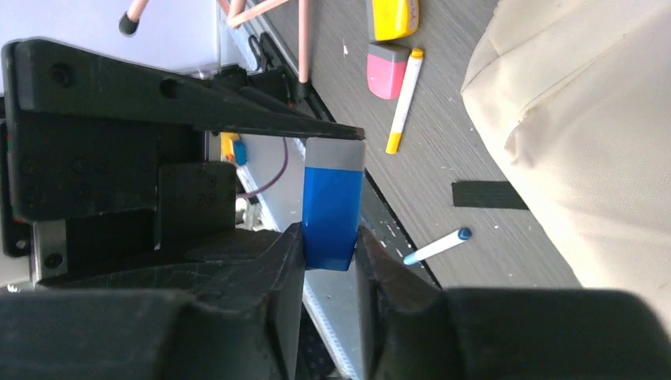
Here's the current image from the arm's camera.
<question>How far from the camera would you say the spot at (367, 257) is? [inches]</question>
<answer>Roughly 4.0 in.</answer>
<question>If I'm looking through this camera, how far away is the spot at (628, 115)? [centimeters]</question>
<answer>Roughly 12.9 cm.</answer>
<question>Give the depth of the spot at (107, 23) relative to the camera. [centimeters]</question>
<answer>Roughly 65.8 cm.</answer>
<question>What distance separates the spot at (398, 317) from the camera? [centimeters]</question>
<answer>Roughly 4.9 cm.</answer>
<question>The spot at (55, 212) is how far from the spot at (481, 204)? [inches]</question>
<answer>Roughly 12.4 in.</answer>
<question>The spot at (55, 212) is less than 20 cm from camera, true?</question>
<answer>Yes.</answer>
